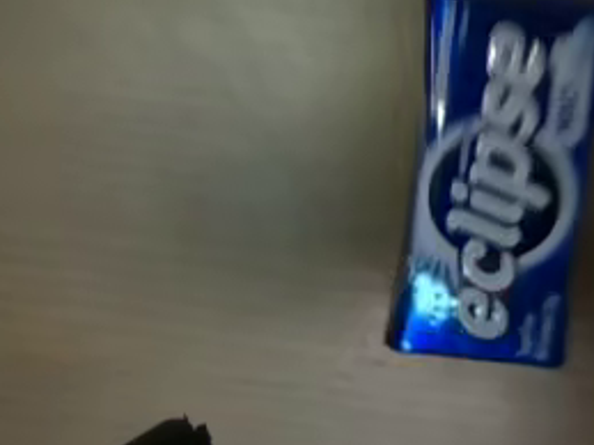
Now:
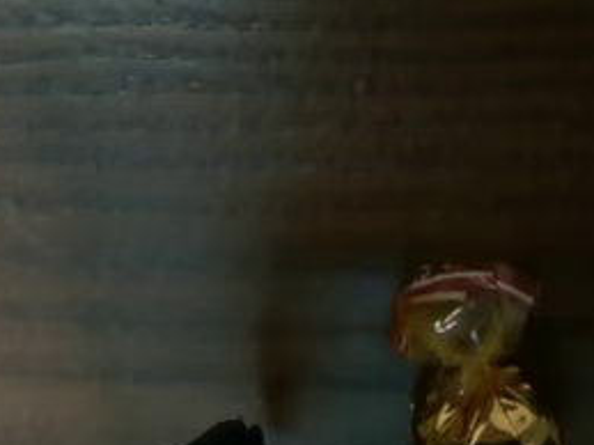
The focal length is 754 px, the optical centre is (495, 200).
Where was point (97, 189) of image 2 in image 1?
out of view
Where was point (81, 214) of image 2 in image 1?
out of view
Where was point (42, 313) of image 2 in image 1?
out of view
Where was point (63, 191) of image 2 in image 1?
out of view
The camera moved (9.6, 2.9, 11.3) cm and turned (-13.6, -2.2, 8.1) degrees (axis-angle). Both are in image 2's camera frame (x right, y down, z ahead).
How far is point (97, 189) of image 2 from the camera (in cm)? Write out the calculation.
Match in image 1: out of view, so can't triangulate
Depth by eye ≈ 8.8 cm
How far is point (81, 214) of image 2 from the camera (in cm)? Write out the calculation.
Match in image 1: out of view, so can't triangulate
Depth by eye ≈ 8.9 cm
